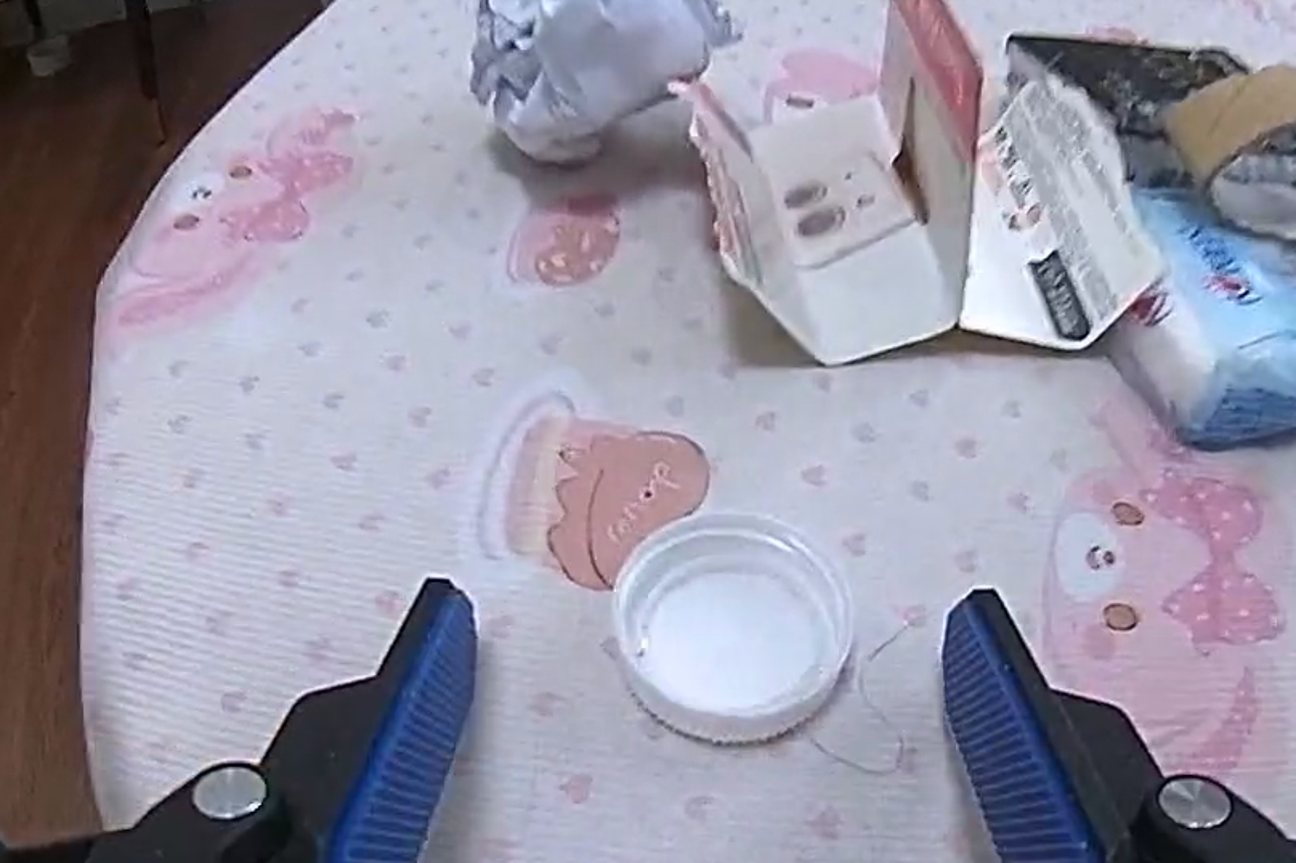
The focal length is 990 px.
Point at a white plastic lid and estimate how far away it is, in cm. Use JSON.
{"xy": [733, 624], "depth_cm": 13.0}
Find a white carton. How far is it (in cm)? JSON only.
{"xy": [886, 220], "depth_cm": 19.5}
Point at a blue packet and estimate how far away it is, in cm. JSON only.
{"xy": [1251, 342], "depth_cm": 14.9}
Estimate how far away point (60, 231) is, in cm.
101.9
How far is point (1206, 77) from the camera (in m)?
0.211
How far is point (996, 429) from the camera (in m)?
0.159
